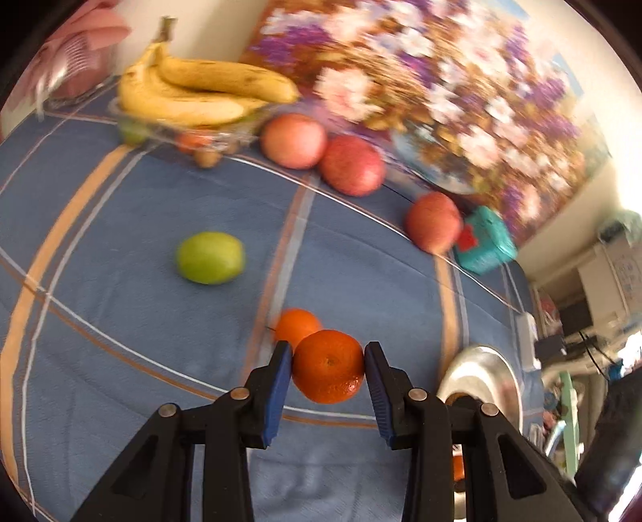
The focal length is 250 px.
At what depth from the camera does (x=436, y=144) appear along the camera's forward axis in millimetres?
282

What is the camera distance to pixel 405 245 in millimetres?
299

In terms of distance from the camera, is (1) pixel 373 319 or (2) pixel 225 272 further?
(1) pixel 373 319

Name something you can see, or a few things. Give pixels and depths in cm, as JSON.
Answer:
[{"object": "tabletop", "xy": [120, 321], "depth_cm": 13.6}, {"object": "tangerine", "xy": [328, 366], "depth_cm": 10.7}]

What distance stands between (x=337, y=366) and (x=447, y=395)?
0.21m

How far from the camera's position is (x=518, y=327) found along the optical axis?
386 mm

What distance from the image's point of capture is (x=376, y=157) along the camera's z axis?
264mm

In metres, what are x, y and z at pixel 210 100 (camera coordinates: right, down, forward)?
(-0.113, -0.178, 0.173)

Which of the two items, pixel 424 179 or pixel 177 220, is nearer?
pixel 177 220

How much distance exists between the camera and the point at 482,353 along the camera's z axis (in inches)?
9.93

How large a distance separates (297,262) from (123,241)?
162 millimetres

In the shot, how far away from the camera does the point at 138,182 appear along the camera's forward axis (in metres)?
0.18

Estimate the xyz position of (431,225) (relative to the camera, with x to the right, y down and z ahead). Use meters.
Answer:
(0.131, -0.070, 0.279)

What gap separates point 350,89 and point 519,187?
313 mm

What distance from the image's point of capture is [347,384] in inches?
4.20

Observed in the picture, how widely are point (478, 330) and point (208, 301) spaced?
0.34m

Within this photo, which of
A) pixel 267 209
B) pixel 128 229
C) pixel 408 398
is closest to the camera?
pixel 408 398

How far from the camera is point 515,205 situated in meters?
0.33
